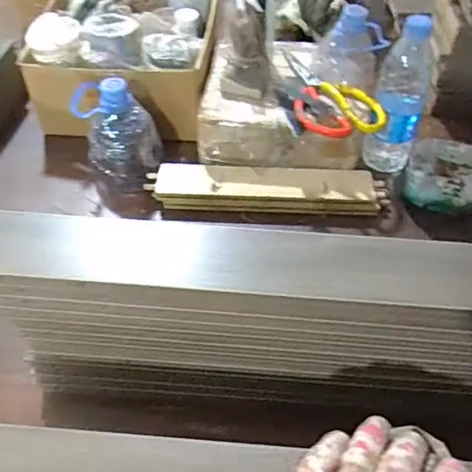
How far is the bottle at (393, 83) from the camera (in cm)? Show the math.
Edge pixels: (421, 14), (381, 172)
Physical span ≈ 22.1 cm
Apparent span = sqrt((421 - 381)^2 + (172 - 14)^2) = 163 px
Focal length ≈ 500 px
Distance = focal length * physical span / apparent span = 500 * 22.1 / 163 = 67.8 cm
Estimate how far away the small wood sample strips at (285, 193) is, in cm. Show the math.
Edge pixels: (153, 185), (388, 194)
Physical span ≈ 32.0 cm
Apparent span = sqrt((388 - 153)^2 + (194 - 185)^2) = 235 px
Distance = focal length * physical span / apparent span = 500 * 32.0 / 235 = 68.1 cm
